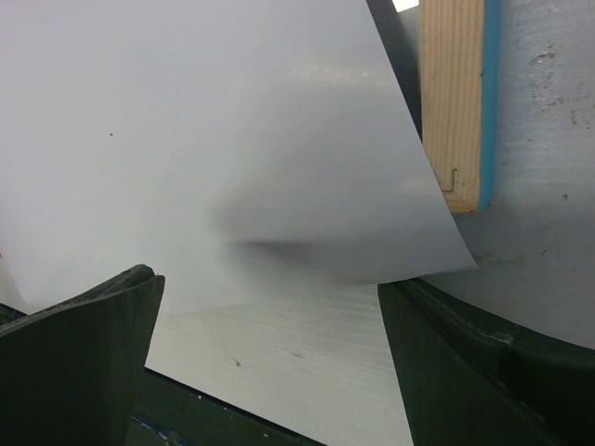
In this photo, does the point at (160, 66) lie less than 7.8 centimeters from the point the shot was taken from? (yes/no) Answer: no
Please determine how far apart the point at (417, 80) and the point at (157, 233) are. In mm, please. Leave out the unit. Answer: 164
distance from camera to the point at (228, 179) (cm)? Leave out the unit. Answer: 18.0
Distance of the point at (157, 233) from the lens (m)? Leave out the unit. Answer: 0.226
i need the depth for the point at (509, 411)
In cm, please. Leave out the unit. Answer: 6.9
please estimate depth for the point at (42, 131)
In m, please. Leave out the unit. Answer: 0.257
